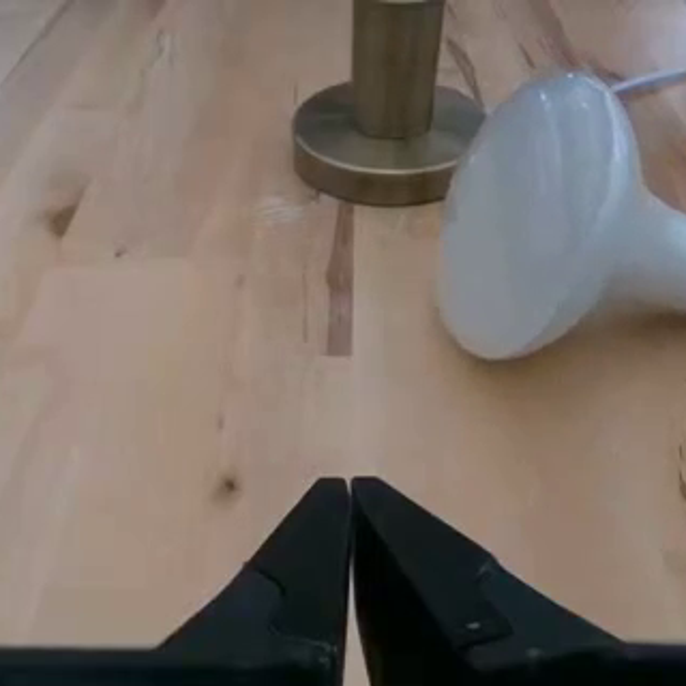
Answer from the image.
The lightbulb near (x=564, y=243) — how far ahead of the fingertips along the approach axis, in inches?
4.3 in
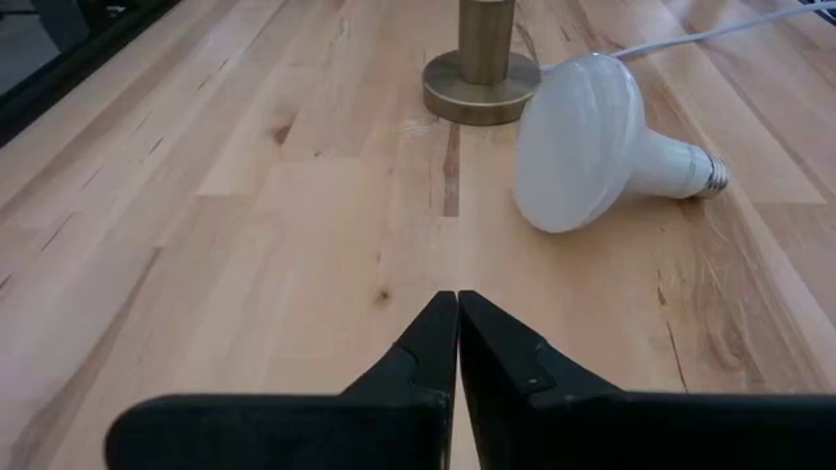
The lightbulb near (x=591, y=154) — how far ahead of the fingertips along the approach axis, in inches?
4.2 in
